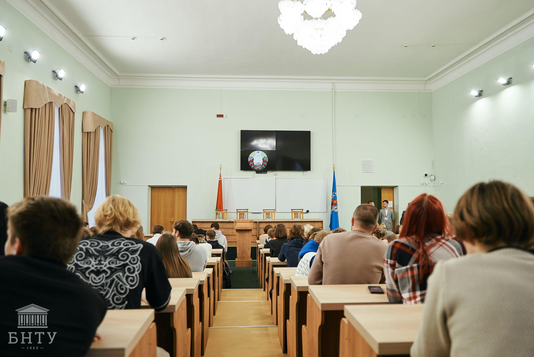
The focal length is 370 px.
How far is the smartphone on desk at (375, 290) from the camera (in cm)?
215.2
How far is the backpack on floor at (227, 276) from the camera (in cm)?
615.6
